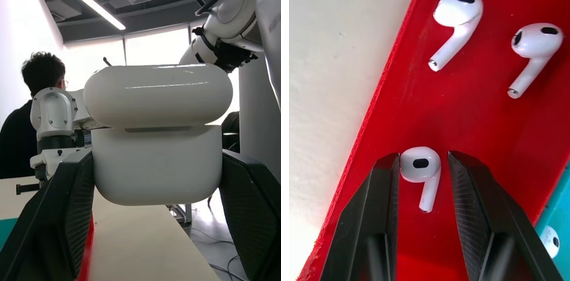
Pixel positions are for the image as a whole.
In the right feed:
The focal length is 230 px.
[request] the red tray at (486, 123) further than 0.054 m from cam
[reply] yep
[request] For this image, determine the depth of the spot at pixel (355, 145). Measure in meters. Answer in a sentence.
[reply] The spot at pixel (355, 145) appears at a camera distance of 0.105 m.
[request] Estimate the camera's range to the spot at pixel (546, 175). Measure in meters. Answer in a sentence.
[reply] The photo places the spot at pixel (546, 175) at a depth of 0.093 m.
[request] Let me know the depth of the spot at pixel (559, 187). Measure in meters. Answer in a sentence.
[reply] By my estimate, the spot at pixel (559, 187) is 0.090 m from the camera.
